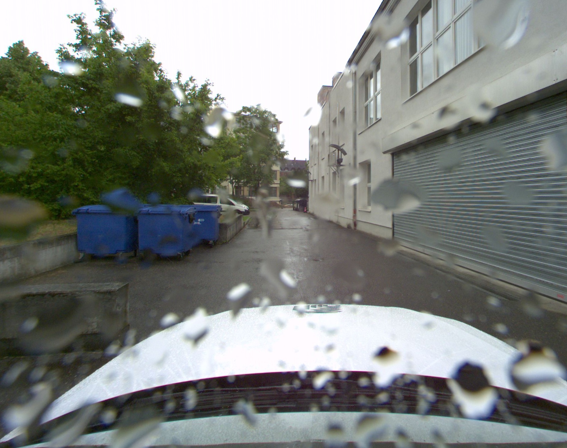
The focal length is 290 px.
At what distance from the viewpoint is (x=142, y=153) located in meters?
11.3

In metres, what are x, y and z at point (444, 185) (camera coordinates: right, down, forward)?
(4.12, -0.96, 6.98)

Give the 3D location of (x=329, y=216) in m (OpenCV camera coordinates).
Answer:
(3.26, -0.51, 20.20)

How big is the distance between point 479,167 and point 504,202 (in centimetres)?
97

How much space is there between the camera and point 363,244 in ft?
32.6

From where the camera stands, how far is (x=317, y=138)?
24.6 metres

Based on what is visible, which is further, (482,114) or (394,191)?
(394,191)

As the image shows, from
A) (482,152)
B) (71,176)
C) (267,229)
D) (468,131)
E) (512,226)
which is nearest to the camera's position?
(512,226)

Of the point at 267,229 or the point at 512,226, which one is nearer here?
the point at 512,226

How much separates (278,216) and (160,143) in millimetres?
13834

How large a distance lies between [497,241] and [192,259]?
22.6 feet

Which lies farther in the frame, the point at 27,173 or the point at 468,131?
the point at 27,173

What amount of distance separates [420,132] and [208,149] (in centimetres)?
978

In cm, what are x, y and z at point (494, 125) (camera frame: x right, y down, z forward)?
(415, -188, 515)

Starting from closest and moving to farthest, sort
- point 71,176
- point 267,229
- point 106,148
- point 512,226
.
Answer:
point 512,226, point 71,176, point 106,148, point 267,229

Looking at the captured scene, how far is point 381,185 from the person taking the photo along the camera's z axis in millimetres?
11117

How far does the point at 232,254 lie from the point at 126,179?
268 inches

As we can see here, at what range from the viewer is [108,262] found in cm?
748

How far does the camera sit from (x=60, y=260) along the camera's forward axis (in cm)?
693

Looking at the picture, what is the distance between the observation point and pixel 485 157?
5.51 metres

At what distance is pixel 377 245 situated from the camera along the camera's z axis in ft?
31.7

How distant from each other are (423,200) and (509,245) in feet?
10.4

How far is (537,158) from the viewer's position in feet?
14.2
